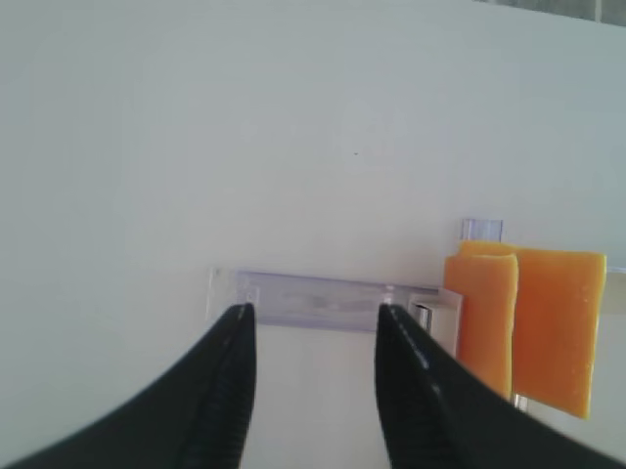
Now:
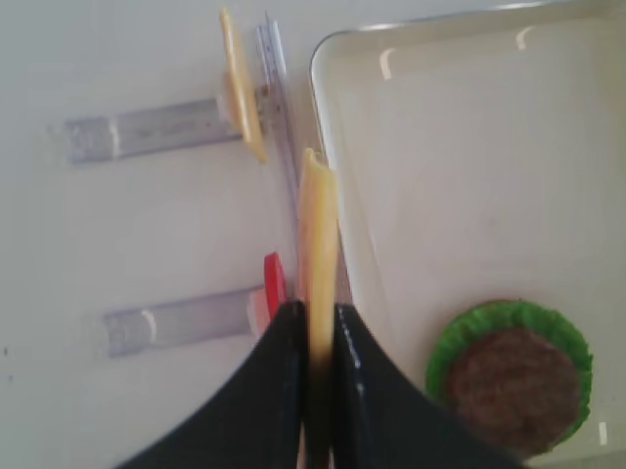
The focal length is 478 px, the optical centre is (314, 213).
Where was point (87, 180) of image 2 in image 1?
hidden
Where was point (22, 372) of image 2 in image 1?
out of view
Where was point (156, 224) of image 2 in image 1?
[294, 405]
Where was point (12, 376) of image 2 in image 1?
out of view
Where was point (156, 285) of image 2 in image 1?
out of view
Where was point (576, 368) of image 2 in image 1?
out of view
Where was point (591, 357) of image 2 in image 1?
out of view
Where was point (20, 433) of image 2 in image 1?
out of view
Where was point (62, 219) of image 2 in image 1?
hidden
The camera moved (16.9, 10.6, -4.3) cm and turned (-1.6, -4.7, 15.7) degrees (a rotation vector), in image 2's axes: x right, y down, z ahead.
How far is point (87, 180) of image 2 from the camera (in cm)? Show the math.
Match in image 1: hidden, so can't triangulate
Estimated depth ≈ 36.8 cm
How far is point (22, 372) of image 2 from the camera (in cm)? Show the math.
Match in image 1: out of view, so can't triangulate
Estimated depth ≈ 36.4 cm
